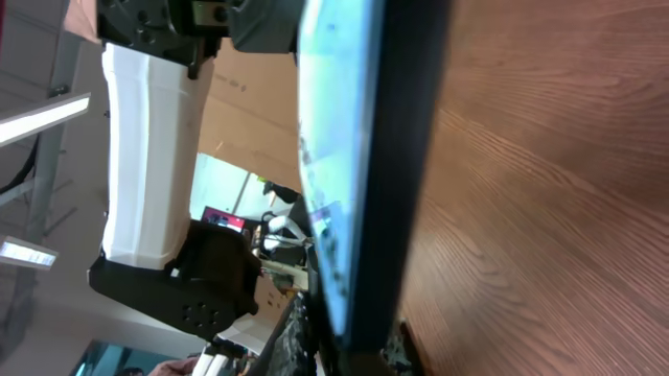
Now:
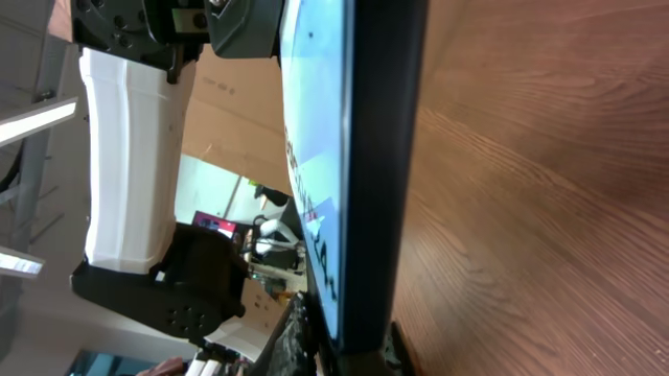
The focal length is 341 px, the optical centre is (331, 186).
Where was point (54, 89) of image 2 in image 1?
[68, 84]
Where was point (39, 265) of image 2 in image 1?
[52, 257]
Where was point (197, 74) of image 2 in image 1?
[214, 71]
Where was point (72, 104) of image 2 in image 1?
[85, 100]
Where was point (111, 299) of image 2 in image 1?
[126, 295]
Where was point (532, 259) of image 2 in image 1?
[549, 263]
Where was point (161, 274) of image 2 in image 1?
[176, 270]
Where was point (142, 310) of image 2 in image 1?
[157, 307]
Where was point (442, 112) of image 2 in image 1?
[456, 111]
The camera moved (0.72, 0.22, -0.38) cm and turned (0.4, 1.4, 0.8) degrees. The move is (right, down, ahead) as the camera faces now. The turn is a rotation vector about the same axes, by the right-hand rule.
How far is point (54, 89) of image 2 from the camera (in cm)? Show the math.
In image 1: (68, 84)
Lens distortion: small
Without the rotation = (68, 84) rotated by (-0.4, -1.4, -0.8) degrees = (54, 88)
Disparity in y = 88 − 89 = -1 px, too small to triangulate
Depth by eye ≈ 355.0 cm
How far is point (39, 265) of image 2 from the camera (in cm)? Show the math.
In image 1: (52, 257)
Lens distortion: small
Without the rotation = (52, 257) rotated by (-0.4, -1.4, -0.8) degrees = (38, 265)
Disparity in x = 38 − 39 = -1 px, too small to triangulate
Depth by eye ≈ 371.8 cm
